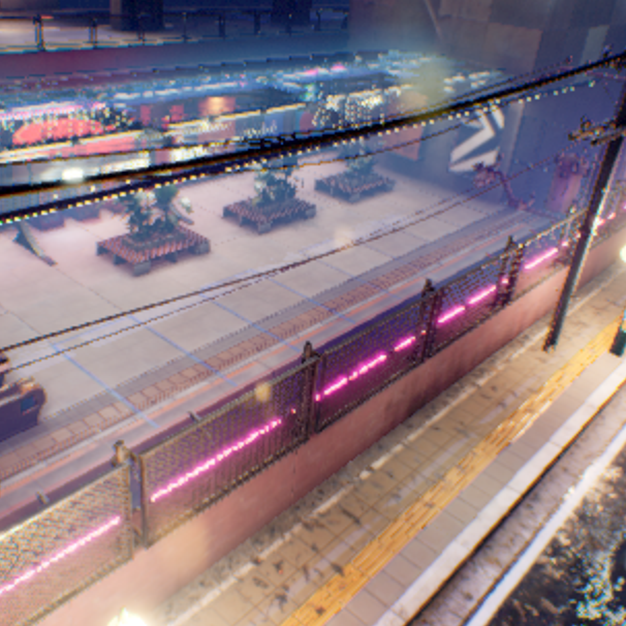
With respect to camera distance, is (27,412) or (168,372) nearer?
(27,412)

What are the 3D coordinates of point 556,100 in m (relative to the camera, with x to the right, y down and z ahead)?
(13.89, -12.11, 38.48)

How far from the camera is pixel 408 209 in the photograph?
3580 centimetres

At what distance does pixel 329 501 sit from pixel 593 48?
39.4 metres

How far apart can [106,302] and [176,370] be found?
16.7ft

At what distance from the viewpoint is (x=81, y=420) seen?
1845 cm

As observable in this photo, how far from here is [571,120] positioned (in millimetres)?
41459

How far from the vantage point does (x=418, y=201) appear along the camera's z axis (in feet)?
122

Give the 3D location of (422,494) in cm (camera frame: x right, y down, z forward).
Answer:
(144, 244, 879)

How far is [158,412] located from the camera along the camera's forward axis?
19.1m

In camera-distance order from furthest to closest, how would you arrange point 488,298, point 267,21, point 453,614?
point 267,21 > point 488,298 > point 453,614

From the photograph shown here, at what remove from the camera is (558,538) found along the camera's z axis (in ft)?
28.4

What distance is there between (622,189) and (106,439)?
46.2ft

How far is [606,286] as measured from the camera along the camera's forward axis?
1515cm

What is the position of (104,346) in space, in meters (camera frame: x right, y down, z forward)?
(-6.96, 1.13, 21.75)

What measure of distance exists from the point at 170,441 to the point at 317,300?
20210 millimetres

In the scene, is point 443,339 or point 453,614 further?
point 443,339

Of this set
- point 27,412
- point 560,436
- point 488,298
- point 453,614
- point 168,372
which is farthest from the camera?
point 168,372

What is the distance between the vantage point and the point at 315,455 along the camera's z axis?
8278 mm

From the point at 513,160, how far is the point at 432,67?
6752 mm

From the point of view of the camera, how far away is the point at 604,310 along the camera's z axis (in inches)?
553

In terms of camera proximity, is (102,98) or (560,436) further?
(102,98)

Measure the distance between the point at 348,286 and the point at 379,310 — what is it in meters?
2.18
